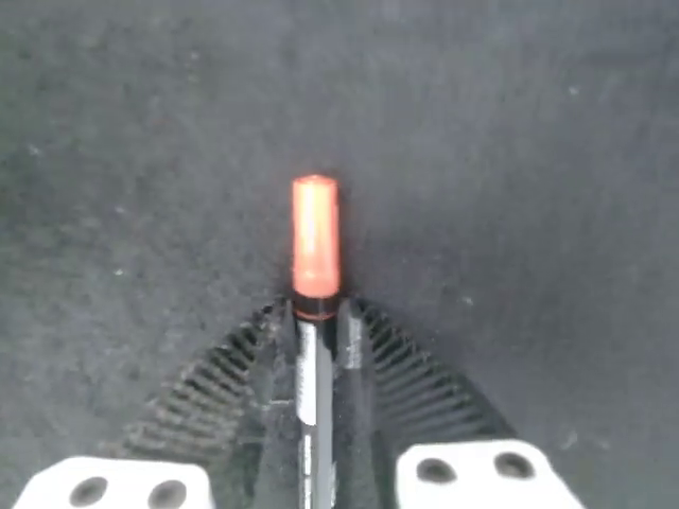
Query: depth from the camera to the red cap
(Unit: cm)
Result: about 10.3 cm
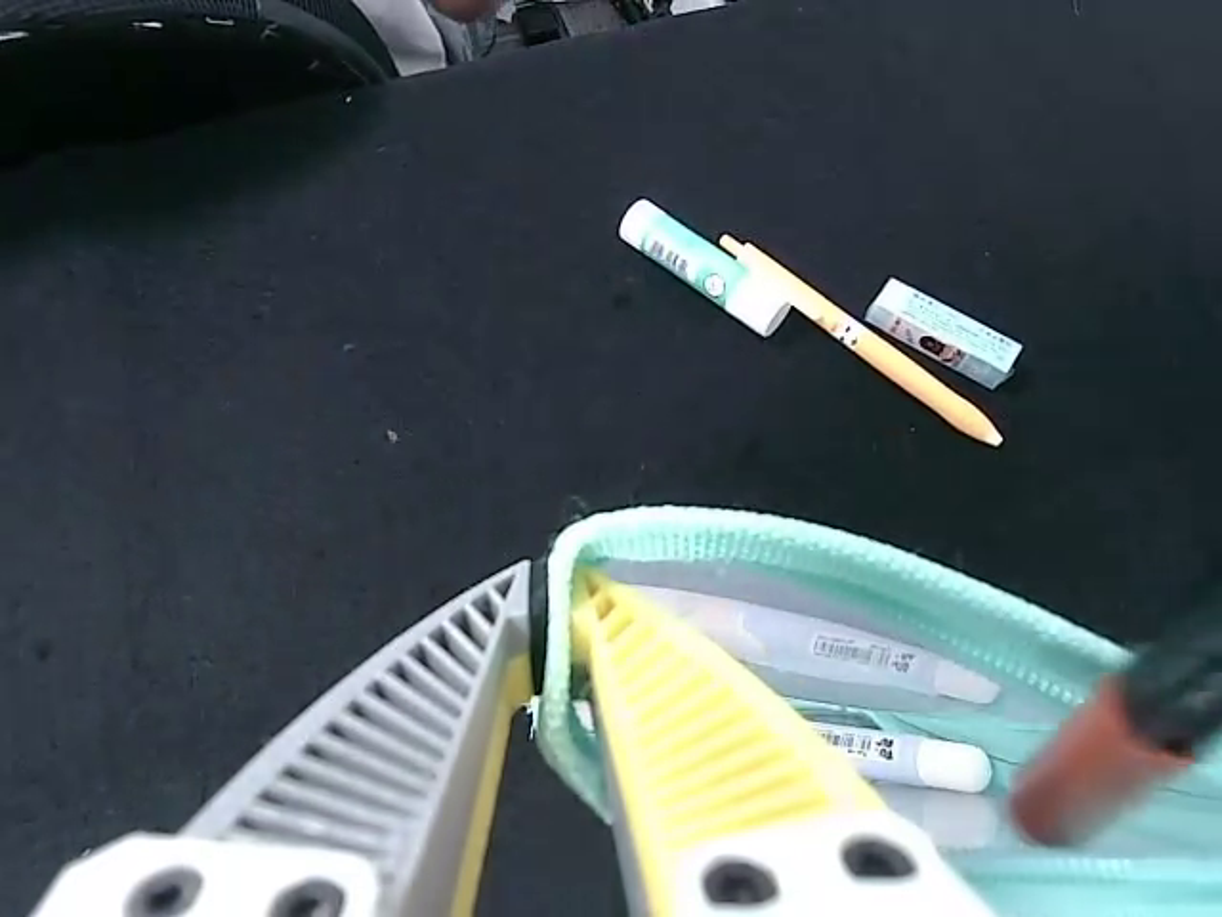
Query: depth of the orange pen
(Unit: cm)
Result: about 29.9 cm
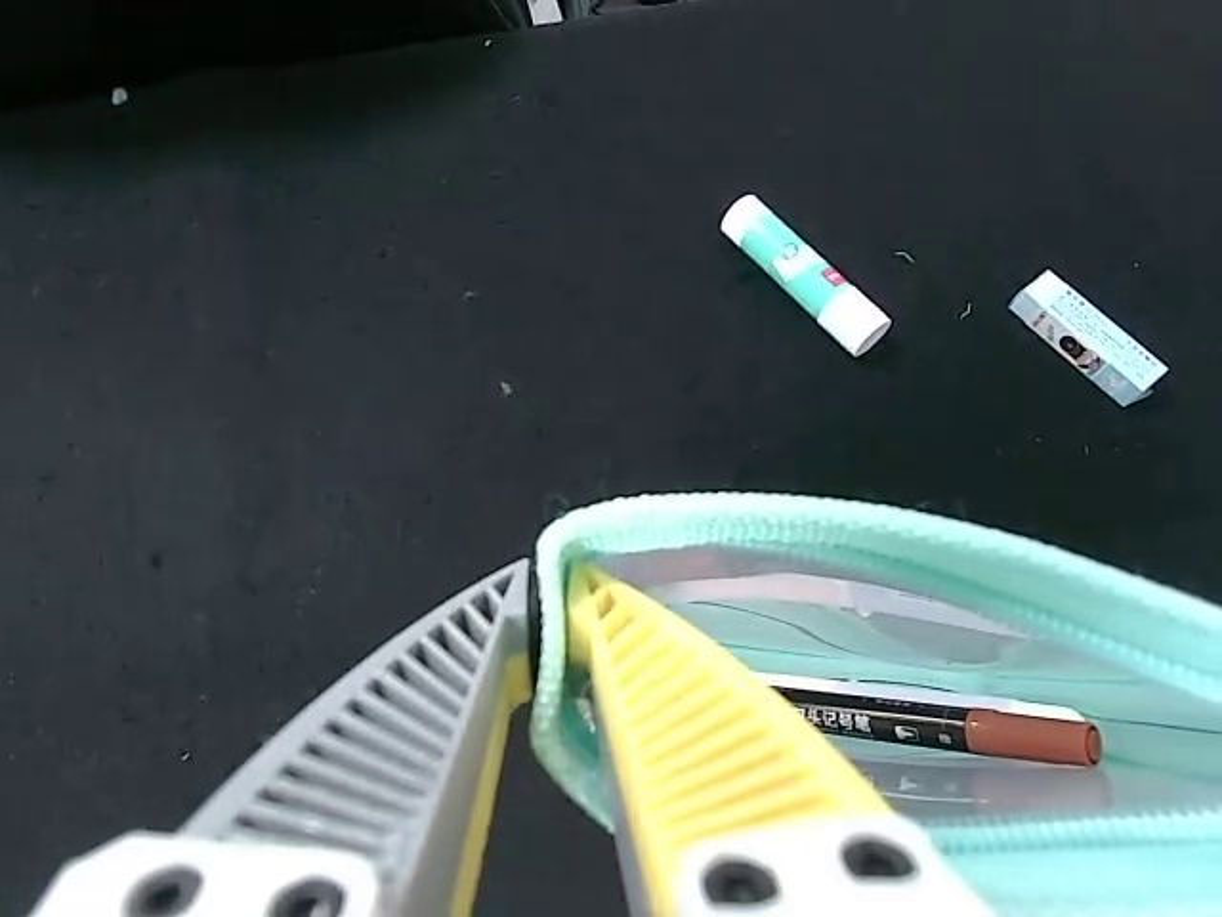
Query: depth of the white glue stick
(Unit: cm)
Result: about 29.6 cm
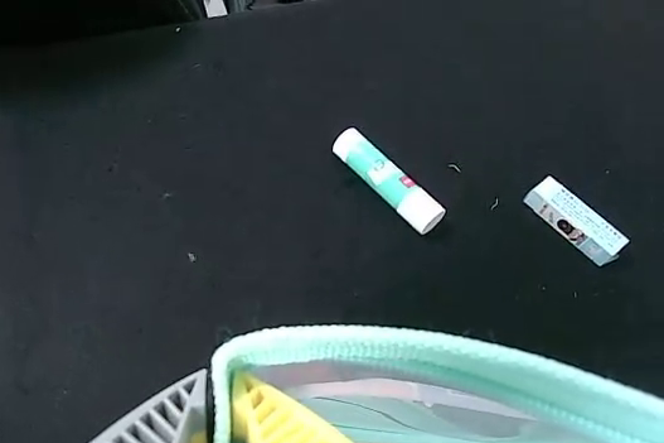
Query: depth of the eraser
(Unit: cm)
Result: about 28.8 cm
